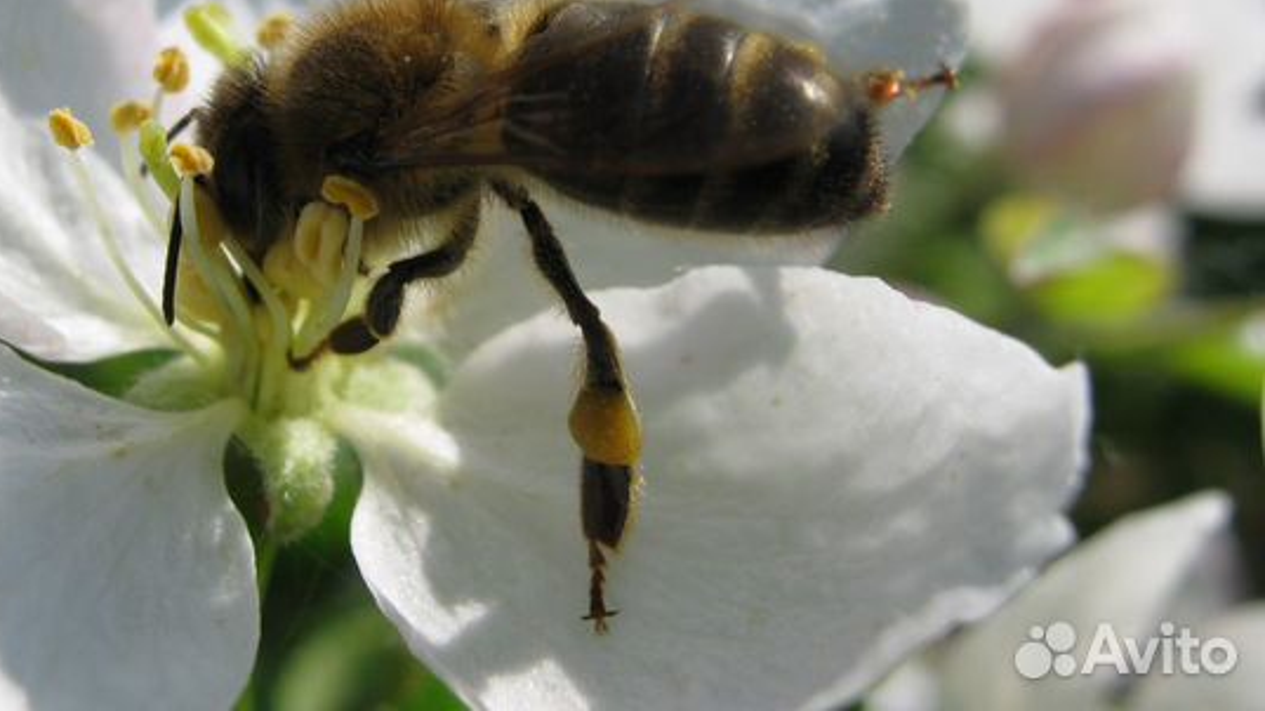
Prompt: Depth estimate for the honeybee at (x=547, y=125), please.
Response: 5.8 cm

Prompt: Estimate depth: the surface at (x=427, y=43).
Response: 6.1 cm

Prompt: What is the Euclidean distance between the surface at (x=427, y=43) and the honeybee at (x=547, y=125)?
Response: 0.4 cm

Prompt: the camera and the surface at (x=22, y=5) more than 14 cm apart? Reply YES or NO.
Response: NO

